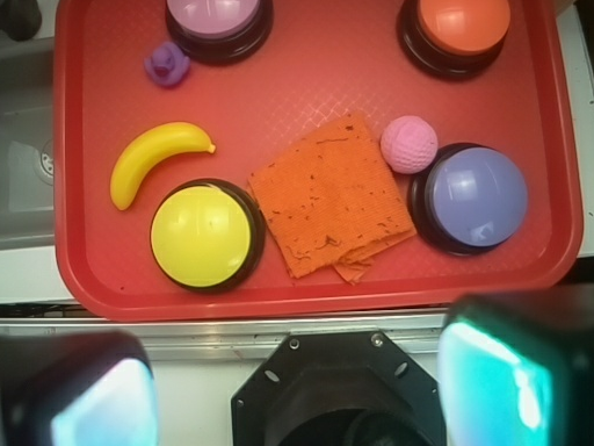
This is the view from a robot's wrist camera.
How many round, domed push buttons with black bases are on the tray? There are four round push buttons on the tray.
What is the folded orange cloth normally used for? It is normally used for wiping and cleaning surfaces.
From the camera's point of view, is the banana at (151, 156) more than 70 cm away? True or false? False
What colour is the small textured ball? It is pink.
